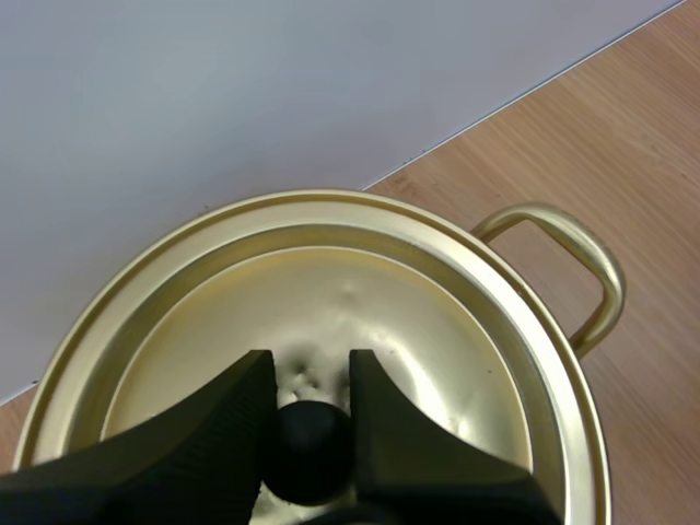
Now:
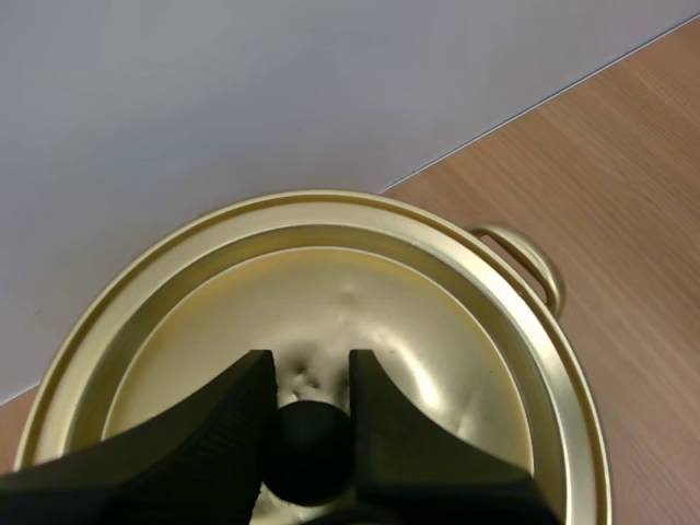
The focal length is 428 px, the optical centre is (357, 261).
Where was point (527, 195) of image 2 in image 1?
[551, 174]
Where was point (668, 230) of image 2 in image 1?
out of view
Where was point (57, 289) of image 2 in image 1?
[19, 294]
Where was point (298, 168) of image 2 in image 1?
[298, 147]
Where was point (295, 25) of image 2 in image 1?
out of view
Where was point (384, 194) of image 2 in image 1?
[390, 181]
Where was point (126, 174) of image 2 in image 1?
[91, 153]
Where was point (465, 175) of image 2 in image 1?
[481, 154]
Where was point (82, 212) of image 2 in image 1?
[40, 202]
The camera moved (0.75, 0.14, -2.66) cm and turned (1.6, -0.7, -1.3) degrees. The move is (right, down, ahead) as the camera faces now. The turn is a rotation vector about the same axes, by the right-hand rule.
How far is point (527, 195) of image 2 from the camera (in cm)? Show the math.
Match in image 1: (551, 174)
Lens distortion: small
With the camera's turn undone = (551, 174) rotated by (-1.6, 0.7, 1.3) degrees = (558, 190)
Disparity in x = 558 - 527 = 31 px
Pixels from centre = 558 - 357 = 201 px
Depth = (focal length * move right - pixels from centre * move ahead) / disparity = (428 * 0.75 - 201 * (-2.66)) / 31 = (321 - (-534.66)) / 31 = 855.66 / 31 = 27.6 cm
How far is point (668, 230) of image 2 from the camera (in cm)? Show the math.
Match in image 1: out of view, so can't triangulate
Depth by eye ~ 26.6 cm
